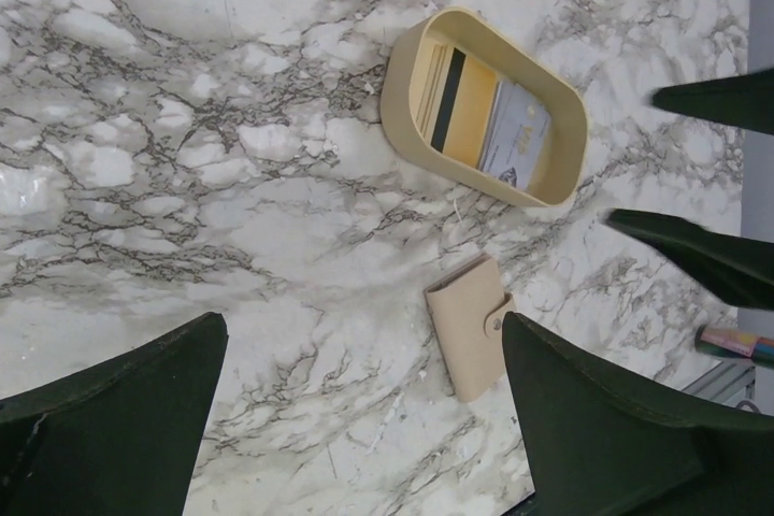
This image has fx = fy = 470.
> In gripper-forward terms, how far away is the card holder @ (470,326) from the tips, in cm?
12 cm
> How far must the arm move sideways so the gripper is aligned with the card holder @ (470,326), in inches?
3 in to the right
